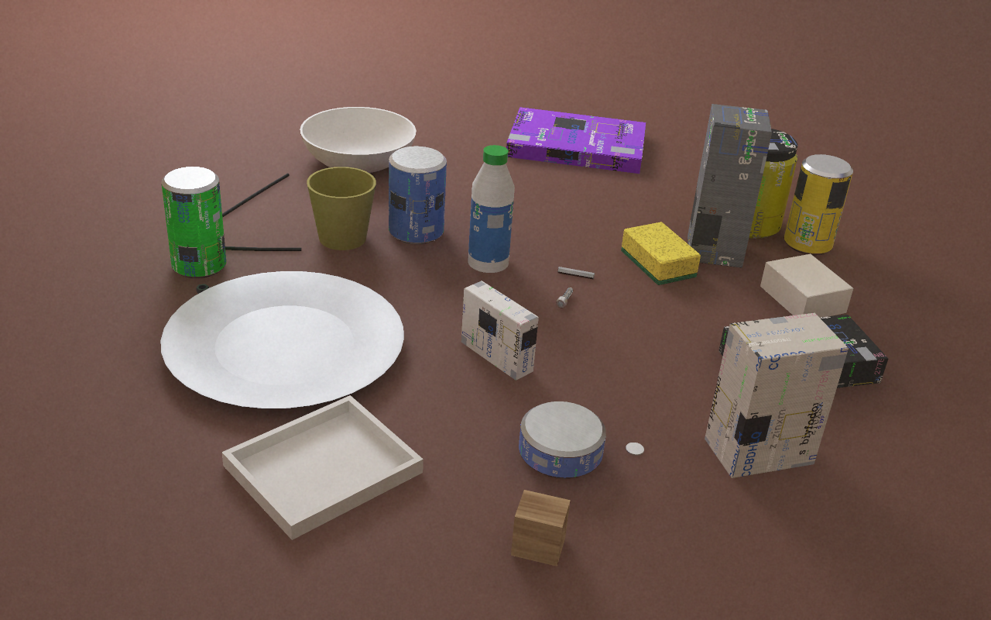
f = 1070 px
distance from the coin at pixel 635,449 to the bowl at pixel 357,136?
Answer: 2.5 feet
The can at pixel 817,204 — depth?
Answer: 4.6 feet
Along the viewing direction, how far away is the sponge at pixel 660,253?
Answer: 4.5 feet
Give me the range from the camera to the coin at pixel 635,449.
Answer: 3.6 feet
